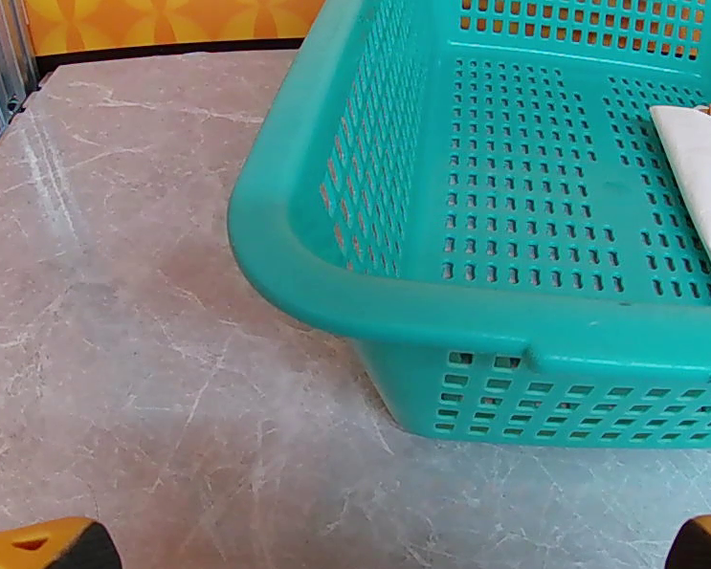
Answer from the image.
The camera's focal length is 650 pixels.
- What is the depth value of the spot at (295, 123)?
- about 157 millimetres
- Give a pixel on the teal basket, and its distance along the optical axis in mm.
- (382, 298), 119 millimetres
